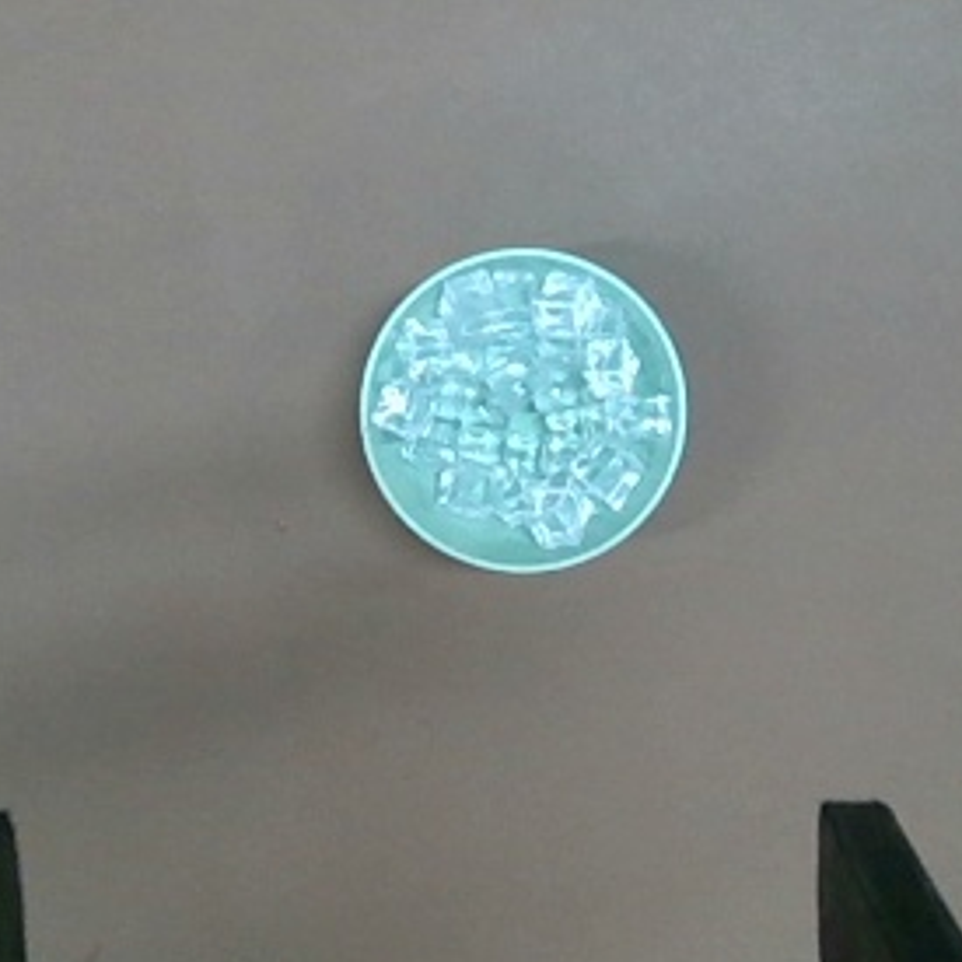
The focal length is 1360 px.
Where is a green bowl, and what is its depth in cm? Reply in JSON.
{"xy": [484, 543], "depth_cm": 56.7}
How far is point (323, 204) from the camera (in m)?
0.604
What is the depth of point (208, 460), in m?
0.614
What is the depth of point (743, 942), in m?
0.626
